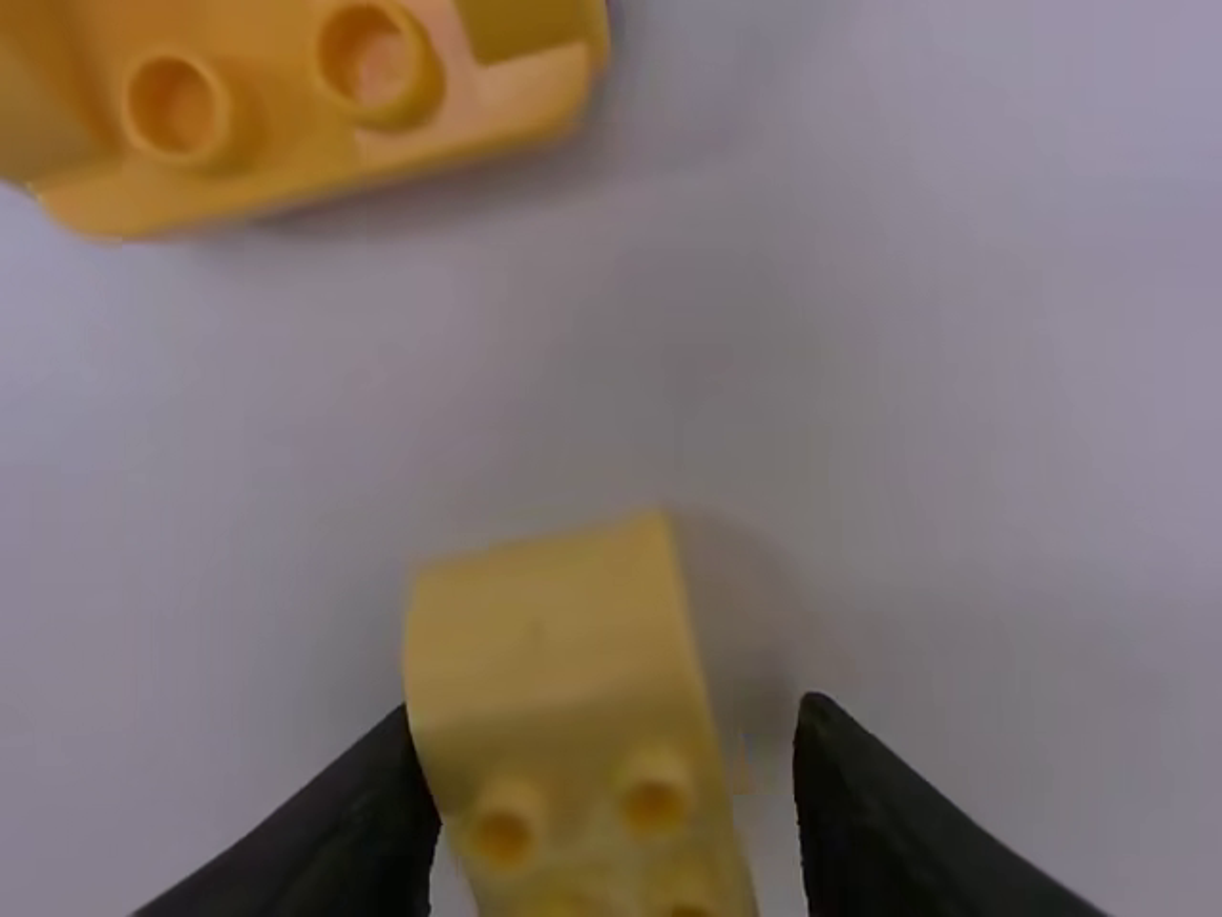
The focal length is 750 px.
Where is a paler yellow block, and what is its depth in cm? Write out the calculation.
Position in the image: (554, 682)
Edge pixels: (426, 776), (709, 712)
Apparent size = sqrt((709 - 426)**2 + (776 - 712)**2) = 290 px
Actual size ~ 3.0 cm
Depth = focal length * actual size / apparent size = 750 * 3.0 / 290 = 7.8 cm
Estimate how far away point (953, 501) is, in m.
0.091
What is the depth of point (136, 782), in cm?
10.5
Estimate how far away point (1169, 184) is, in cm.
8.1
